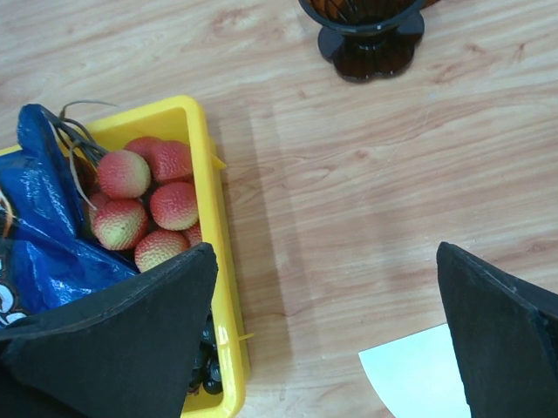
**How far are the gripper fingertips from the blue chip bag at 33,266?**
Approximately 0.237 m.

